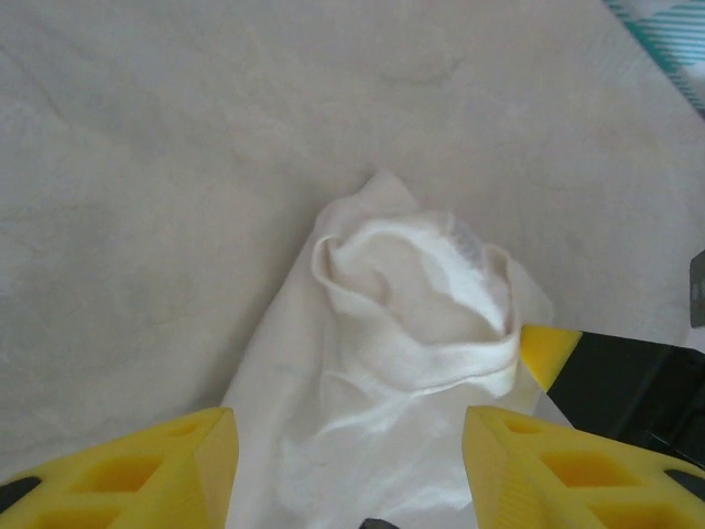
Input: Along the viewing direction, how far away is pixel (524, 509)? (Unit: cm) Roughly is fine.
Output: about 6 cm
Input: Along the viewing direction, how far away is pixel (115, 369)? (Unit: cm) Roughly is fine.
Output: about 17 cm
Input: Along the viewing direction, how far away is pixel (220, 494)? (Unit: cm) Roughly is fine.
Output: about 8 cm
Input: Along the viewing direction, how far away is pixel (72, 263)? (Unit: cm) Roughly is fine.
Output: about 16 cm
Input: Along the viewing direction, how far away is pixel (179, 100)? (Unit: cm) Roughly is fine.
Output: about 17 cm
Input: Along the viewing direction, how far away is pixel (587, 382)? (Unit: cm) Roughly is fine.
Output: about 20 cm
